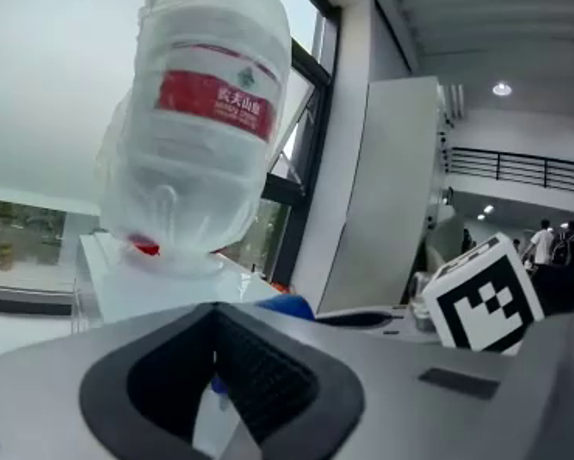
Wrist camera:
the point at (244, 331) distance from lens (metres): 0.091
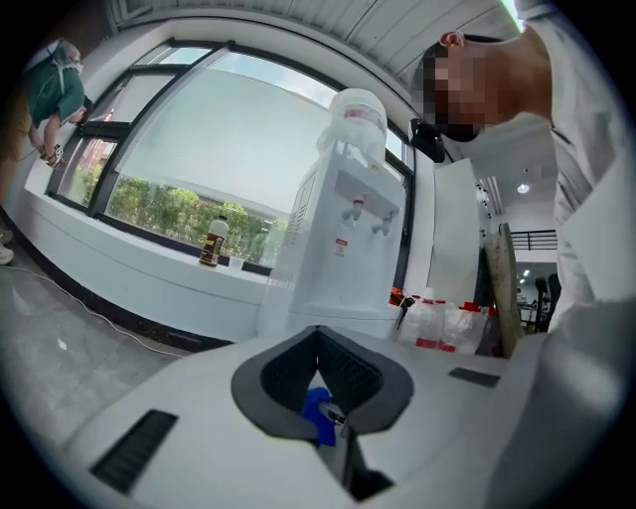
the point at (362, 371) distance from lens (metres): 0.063
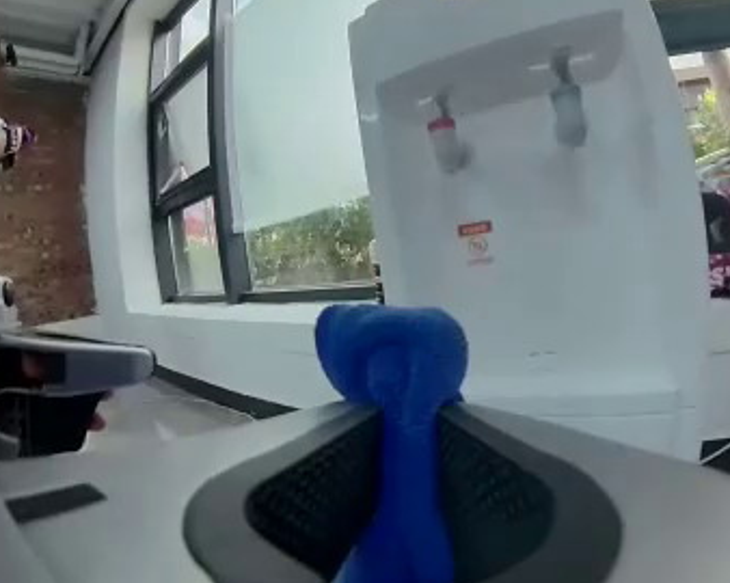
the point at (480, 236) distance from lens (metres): 0.303
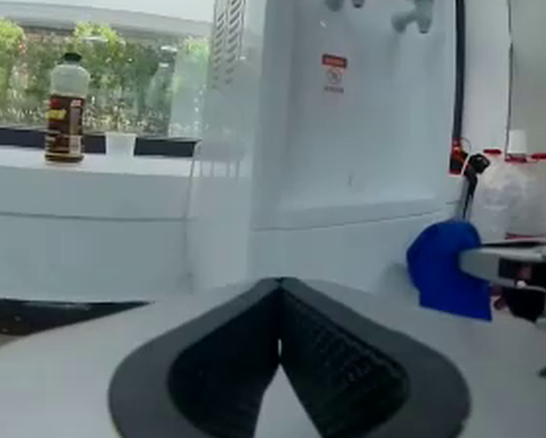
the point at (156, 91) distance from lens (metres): 0.863
